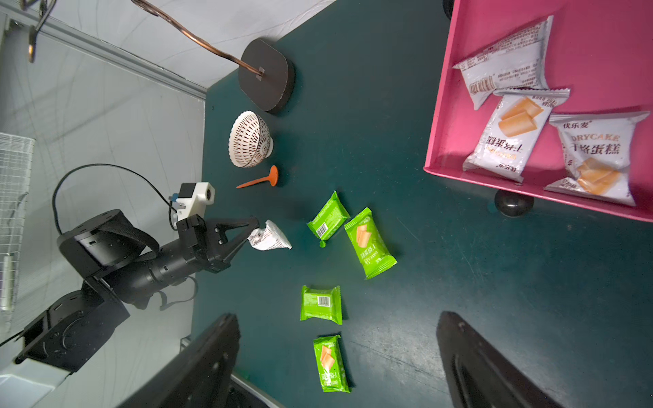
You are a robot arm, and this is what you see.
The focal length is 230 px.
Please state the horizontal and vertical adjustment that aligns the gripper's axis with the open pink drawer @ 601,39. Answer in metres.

It's 0.217 m right and 0.114 m up in the gripper's frame.

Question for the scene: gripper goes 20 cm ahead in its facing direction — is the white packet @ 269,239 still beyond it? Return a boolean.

true

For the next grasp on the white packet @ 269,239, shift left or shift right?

Left, judging by the image.

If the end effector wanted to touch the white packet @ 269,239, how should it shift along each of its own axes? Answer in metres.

The hand-frame displacement from the fingertips to the white packet @ 269,239 is 0.107 m left, 0.137 m down and 0.248 m forward.

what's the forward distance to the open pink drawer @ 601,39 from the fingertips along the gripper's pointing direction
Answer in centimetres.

About 15.9 cm, forward only.

